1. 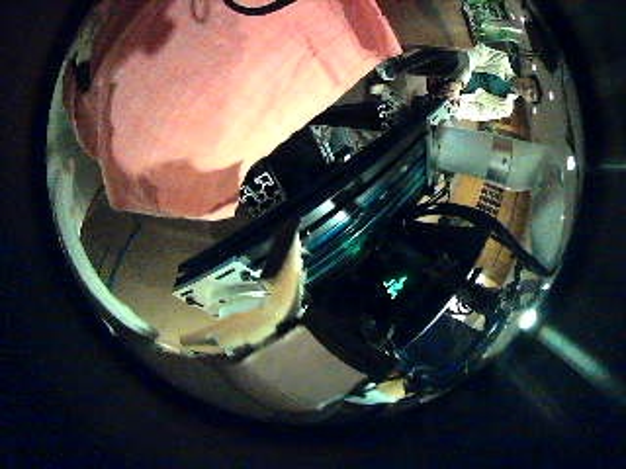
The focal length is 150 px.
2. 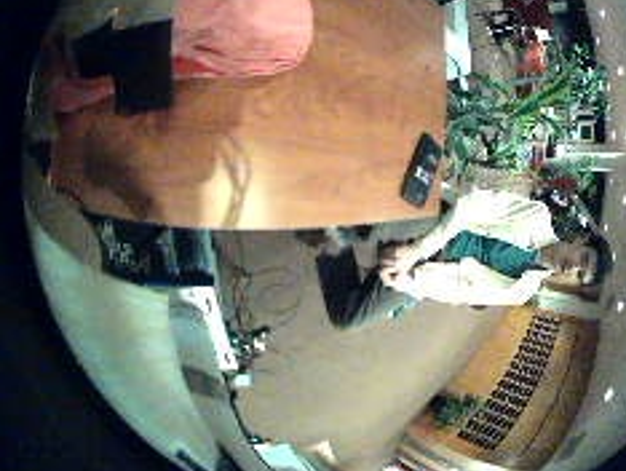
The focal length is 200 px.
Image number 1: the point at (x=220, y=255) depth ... 12.9 cm
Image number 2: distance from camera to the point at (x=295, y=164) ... 27.6 cm
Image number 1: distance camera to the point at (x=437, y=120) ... 23.2 cm
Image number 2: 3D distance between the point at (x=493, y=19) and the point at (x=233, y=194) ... 438.4 cm
